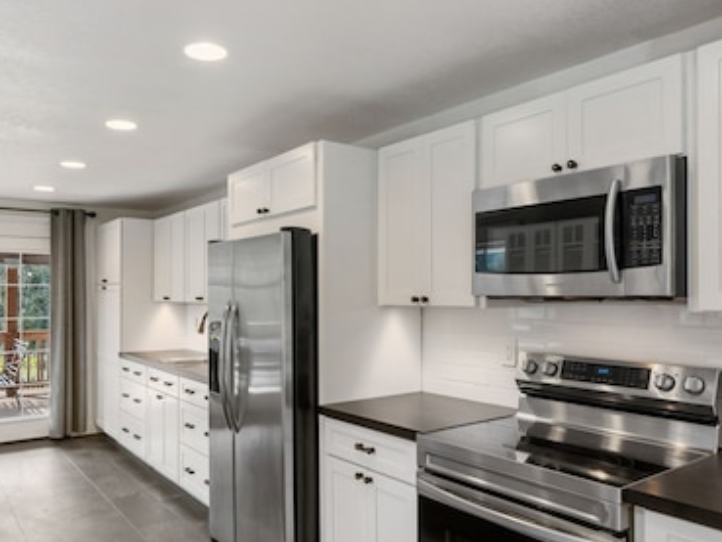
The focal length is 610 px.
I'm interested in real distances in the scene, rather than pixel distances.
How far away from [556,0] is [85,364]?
5.69 meters

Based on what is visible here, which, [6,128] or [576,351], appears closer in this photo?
[576,351]

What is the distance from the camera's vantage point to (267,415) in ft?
9.88

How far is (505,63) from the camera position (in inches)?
103

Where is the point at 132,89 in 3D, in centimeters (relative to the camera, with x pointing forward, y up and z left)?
(286, 85, 107)

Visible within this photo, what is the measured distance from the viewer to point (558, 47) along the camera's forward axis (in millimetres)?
2459

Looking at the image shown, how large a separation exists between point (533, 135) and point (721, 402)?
1166 mm

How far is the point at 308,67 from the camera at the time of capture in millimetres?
2618

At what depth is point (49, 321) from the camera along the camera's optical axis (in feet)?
19.9

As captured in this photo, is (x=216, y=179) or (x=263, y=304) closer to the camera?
(x=263, y=304)

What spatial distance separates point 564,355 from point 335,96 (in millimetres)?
1611

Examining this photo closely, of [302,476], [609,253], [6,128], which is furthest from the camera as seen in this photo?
[6,128]

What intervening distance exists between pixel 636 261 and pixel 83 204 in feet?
18.8

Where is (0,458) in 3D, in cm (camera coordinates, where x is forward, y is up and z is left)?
(536, -170, 326)

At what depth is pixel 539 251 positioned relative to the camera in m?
2.31

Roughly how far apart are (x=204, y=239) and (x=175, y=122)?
1.60 meters

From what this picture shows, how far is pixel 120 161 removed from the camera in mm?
4345

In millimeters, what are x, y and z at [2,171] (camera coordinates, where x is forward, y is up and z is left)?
(4631, 758, 2741)

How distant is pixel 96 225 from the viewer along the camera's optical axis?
6.37 metres

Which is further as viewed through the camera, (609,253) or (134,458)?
(134,458)

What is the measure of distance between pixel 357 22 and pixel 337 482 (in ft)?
6.47

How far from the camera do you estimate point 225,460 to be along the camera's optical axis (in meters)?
3.35

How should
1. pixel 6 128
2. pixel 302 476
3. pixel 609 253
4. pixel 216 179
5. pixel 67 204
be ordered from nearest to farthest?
1. pixel 609 253
2. pixel 302 476
3. pixel 6 128
4. pixel 216 179
5. pixel 67 204
